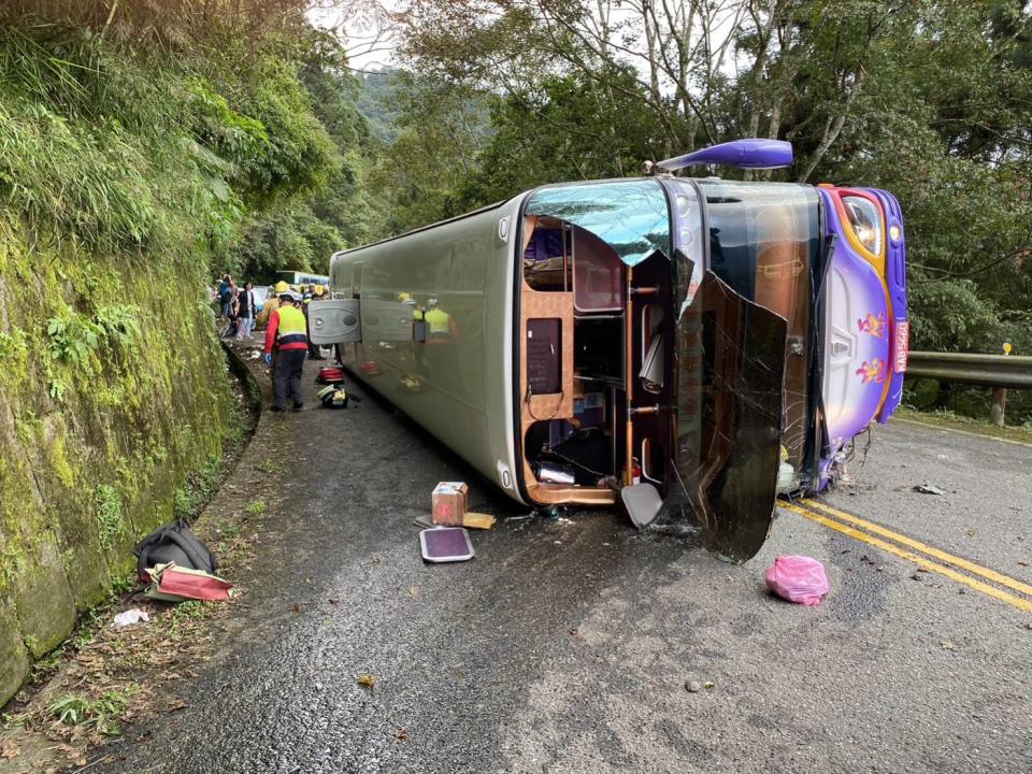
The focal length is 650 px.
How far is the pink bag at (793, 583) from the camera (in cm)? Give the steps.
Edge pixels: (765, 583), (829, 583)
Actual span ≈ 36.5 cm
Apparent span = 829 − 765 = 64 px
Distance = focal length × actual span ÷ apparent span = 650 × 36.5 ÷ 64 = 370.7 cm
